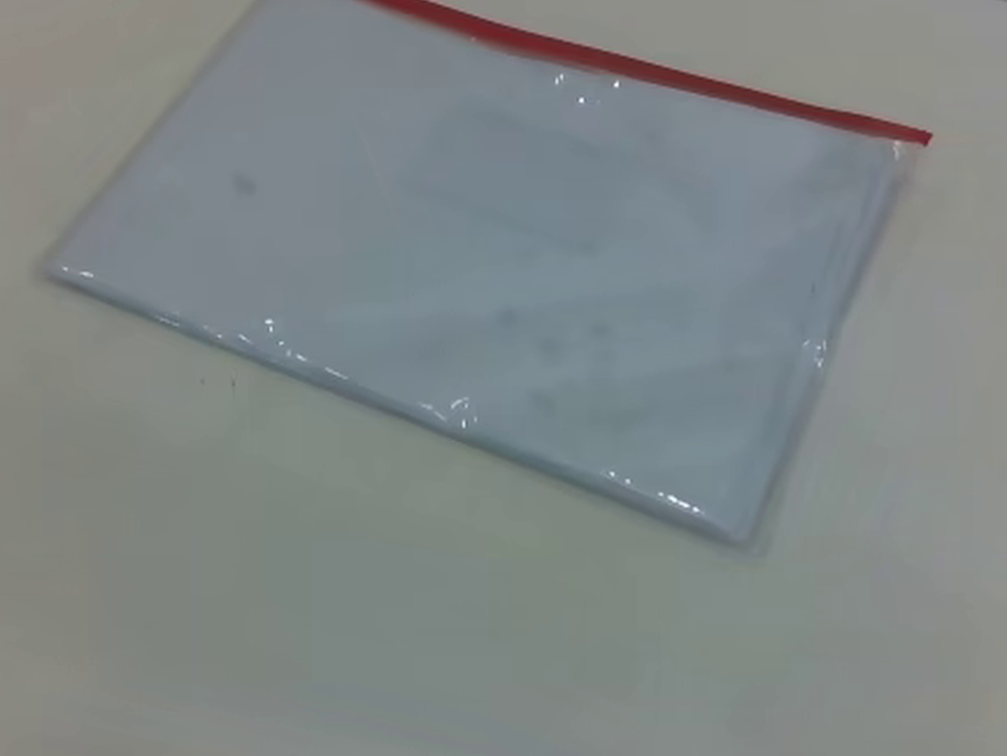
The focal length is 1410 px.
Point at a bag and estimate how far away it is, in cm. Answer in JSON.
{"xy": [463, 268], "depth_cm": 60.7}
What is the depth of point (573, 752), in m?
0.493
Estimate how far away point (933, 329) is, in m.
0.604
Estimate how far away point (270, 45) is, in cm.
67.5
